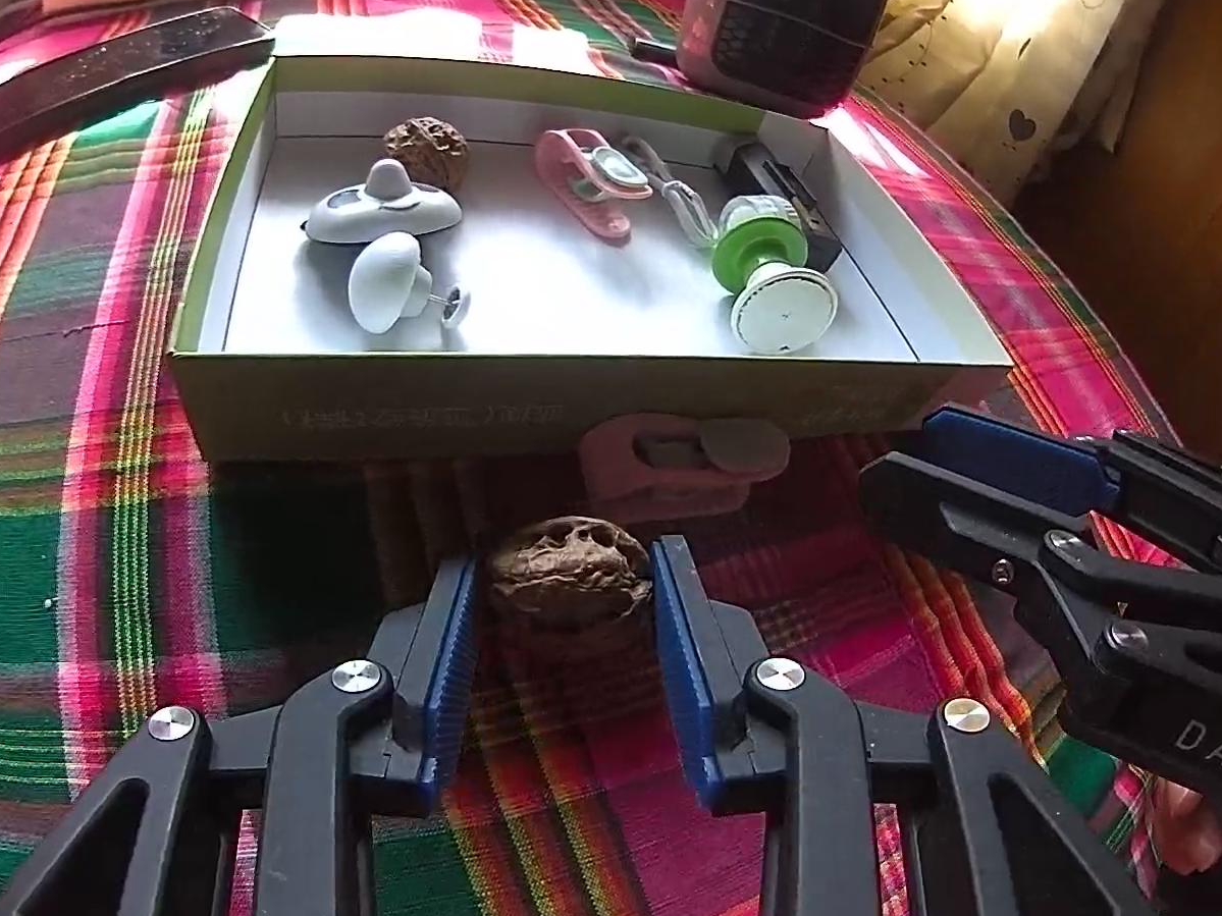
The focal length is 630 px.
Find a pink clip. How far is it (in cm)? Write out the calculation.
Location: (682, 464)
Endpoints: (680, 416), (690, 518)
Size in pixels = √((690 − 680)² + (518 − 416)²) = 102 px
Actual size ≈ 2.3 cm
Distance from the camera = focal length × actual size / size in pixels = 630 × 2.3 / 102 = 14.2 cm
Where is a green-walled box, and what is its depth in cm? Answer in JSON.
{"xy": [565, 402], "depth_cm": 13.1}
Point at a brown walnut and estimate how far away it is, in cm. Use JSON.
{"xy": [570, 571], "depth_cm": 10.5}
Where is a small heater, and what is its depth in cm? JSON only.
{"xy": [784, 0], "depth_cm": 28.2}
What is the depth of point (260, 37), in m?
0.241
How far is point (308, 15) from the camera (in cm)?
29.3
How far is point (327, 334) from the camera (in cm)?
15.5
